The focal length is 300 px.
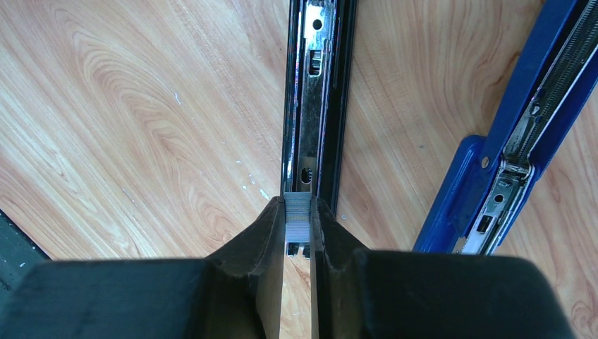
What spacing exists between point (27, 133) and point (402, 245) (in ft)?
0.884

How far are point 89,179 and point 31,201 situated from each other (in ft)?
0.214

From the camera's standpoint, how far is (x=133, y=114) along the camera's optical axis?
0.190 meters

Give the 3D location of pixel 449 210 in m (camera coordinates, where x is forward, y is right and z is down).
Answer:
(0.171, 0.087, 0.024)

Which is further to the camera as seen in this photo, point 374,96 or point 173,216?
point 173,216

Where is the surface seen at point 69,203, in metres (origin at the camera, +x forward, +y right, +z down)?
(0.231, -0.175, 0.027)

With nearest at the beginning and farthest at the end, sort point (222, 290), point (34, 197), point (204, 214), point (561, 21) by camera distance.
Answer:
point (222, 290) → point (561, 21) → point (204, 214) → point (34, 197)

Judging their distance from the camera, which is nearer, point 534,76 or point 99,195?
point 534,76

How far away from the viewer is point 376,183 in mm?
183

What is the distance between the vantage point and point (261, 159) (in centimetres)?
18.9

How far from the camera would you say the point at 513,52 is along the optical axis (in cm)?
14.3

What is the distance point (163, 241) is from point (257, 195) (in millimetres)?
91

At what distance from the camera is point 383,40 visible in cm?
15.0

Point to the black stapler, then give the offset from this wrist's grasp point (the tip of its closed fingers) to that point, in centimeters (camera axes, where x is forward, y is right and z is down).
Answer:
[319, 106], offset (-0.4, 1.7, -4.7)

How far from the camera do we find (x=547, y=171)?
6.43 inches

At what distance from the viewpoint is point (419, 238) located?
191 millimetres

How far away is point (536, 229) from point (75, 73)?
0.969 feet

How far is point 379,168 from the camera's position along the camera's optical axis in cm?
17.9
